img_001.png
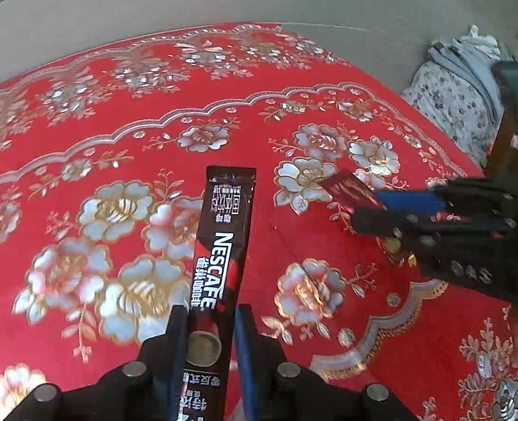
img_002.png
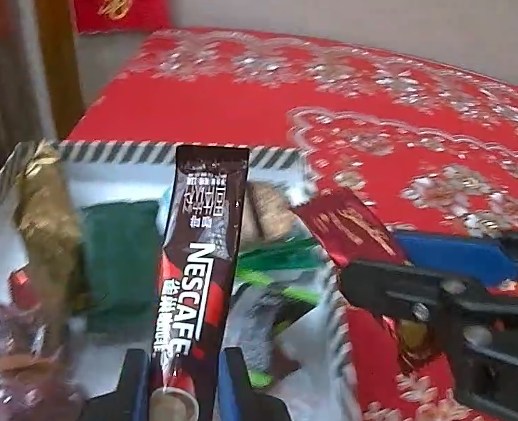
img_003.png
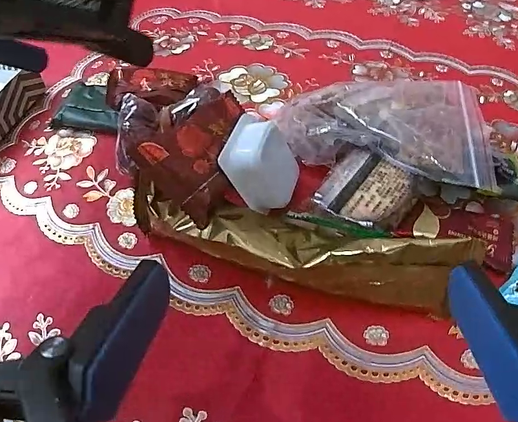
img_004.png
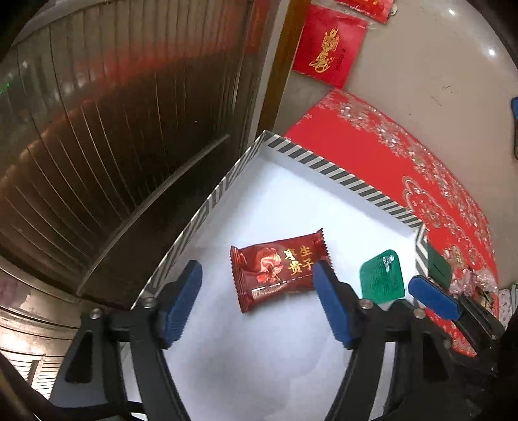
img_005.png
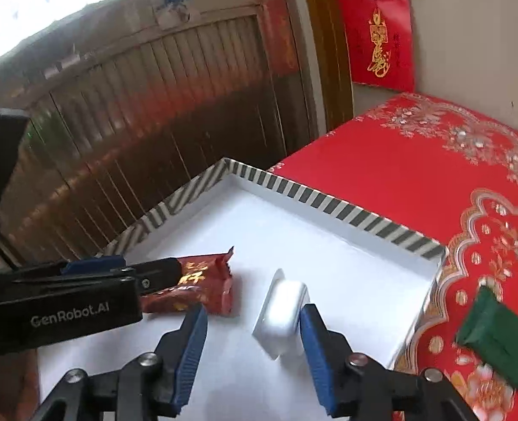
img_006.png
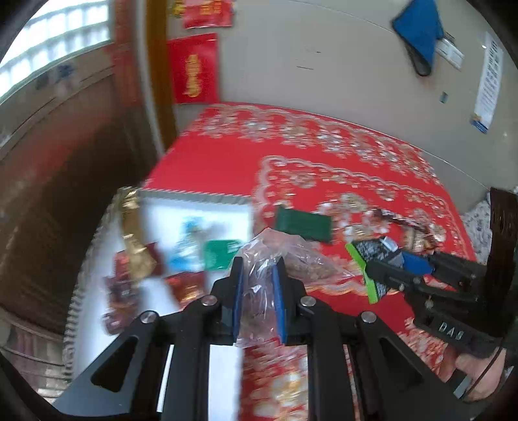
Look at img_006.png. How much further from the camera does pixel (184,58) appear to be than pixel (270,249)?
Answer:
Roughly 0.347 m.
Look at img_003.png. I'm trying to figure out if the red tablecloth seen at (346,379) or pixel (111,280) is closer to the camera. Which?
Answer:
It looks like the red tablecloth seen at (346,379) is nearer.
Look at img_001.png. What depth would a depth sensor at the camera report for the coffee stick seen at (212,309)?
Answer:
Depth: 0.114 m.
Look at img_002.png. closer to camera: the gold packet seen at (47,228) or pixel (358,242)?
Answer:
Pretty sure it's pixel (358,242).
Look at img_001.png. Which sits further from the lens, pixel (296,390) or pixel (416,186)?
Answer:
I think pixel (416,186).
